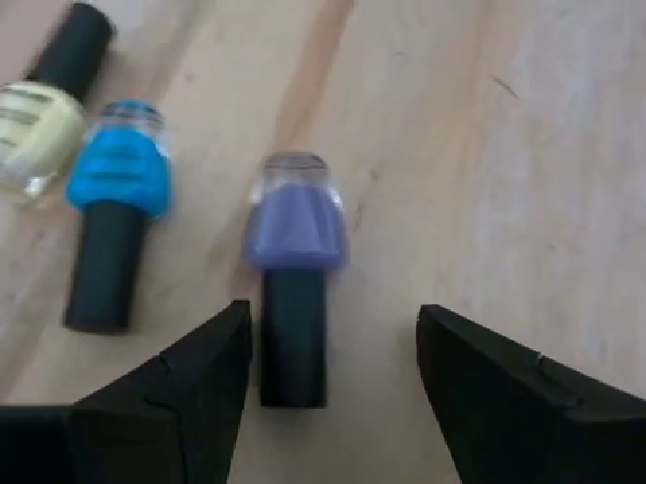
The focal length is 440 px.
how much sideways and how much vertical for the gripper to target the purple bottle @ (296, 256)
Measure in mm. left 9 millimetres; up 18 millimetres
